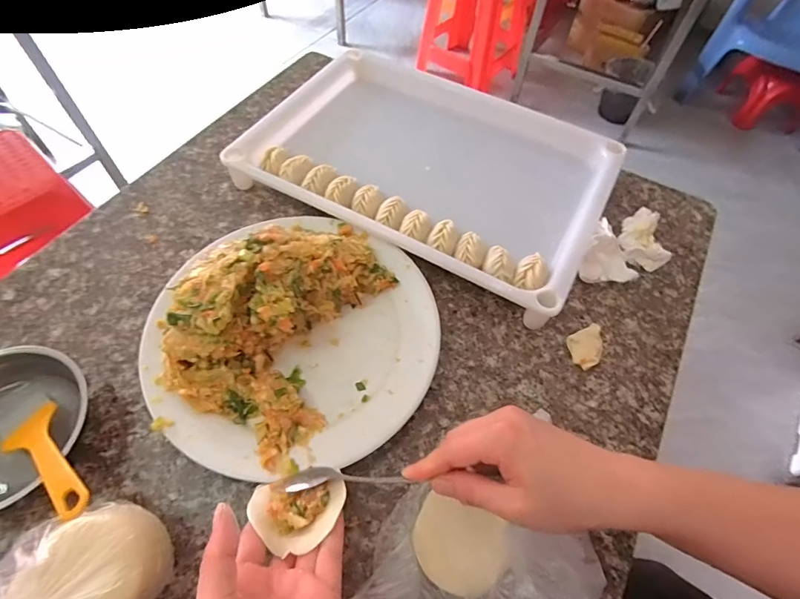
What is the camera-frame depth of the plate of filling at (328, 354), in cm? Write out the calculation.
Edges: (137, 349), (440, 349)
True span parallel to the image plane ≈ 24.7 cm
Span in pixels = 440 - 137 = 303 px
Focal length ≈ 430 px
Depth = focal length × true span / span in pixels = 430 × 24.7 / 303 = 35.1 cm
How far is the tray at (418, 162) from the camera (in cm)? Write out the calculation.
Edges: (228, 144), (564, 307)
True span parallel to the image plane ≈ 41.9 cm
Span in pixels = √((564 - 228)² + (307 - 144)²) = 373 px
Depth = focal length × true span / span in pixels = 430 × 41.9 / 373 = 48.3 cm
